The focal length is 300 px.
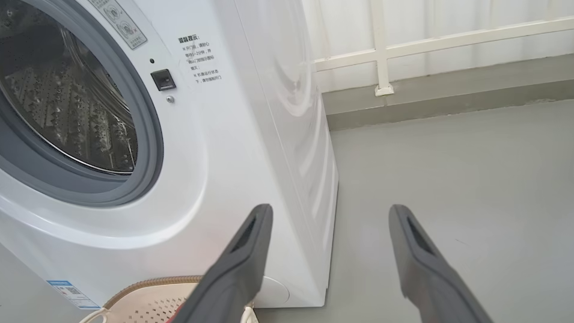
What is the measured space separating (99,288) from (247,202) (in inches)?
14.71

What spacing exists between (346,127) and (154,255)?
2.319 ft

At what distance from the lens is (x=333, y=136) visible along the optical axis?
3.150 feet

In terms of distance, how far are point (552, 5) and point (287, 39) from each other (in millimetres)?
883

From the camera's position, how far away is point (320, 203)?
505 millimetres

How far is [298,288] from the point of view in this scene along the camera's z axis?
42.8cm

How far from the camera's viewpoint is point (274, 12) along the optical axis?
381 millimetres

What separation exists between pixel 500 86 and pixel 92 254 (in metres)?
1.036

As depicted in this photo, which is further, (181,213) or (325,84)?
(325,84)

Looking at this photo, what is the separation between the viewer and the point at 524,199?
52.1 cm

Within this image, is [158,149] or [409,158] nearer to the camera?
[158,149]

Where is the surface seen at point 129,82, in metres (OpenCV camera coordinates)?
(-0.148, -0.074, 0.307)

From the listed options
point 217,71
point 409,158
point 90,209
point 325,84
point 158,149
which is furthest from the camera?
point 325,84

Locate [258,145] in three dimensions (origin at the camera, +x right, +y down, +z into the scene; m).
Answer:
(-0.027, -0.015, 0.301)

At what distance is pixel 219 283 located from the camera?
0.259 ft

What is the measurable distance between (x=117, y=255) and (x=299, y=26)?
1.480ft

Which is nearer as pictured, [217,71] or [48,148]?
[217,71]

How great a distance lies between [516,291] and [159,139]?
20.55 inches

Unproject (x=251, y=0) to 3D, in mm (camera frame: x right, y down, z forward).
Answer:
(-34, -159, 316)

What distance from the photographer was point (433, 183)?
636 millimetres

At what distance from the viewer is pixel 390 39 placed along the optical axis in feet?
3.089

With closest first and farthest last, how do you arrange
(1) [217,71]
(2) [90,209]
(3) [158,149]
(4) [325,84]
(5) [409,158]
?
1. (1) [217,71]
2. (3) [158,149]
3. (2) [90,209]
4. (5) [409,158]
5. (4) [325,84]

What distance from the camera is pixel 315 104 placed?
22.68 inches
